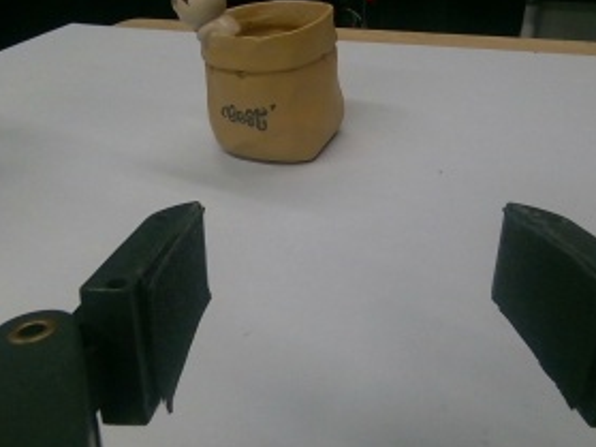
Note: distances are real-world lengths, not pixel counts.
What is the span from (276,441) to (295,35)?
0.605ft

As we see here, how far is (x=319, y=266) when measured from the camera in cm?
20.9

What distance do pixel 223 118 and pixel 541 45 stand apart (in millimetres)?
325

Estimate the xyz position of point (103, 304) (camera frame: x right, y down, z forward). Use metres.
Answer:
(-0.025, 0.011, 0.061)

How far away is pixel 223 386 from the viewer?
16.9 centimetres

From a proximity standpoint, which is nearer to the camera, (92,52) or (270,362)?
(270,362)

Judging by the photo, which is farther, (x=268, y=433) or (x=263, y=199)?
(x=263, y=199)

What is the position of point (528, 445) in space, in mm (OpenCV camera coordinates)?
(69, 66, 137)

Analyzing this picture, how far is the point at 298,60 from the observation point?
0.241m

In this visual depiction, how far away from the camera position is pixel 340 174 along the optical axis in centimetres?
26.5

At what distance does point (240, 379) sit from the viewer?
170 millimetres

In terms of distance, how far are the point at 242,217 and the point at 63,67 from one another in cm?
37.0

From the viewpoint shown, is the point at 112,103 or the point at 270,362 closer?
the point at 270,362

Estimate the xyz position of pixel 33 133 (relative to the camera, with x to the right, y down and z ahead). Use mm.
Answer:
(-210, -71, 371)

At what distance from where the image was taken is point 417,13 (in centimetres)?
167.9

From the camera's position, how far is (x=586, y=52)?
15.60 inches

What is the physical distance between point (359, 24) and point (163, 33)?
1555 mm

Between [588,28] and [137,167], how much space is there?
1.560 meters

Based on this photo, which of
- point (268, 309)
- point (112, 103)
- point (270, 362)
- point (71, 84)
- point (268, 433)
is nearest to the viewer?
point (268, 433)

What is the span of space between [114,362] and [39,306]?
0.175 metres

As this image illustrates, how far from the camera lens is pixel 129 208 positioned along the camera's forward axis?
26.9 cm

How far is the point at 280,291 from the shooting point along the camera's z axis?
201 mm

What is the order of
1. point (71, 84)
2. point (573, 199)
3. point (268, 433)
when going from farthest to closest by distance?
point (71, 84)
point (573, 199)
point (268, 433)
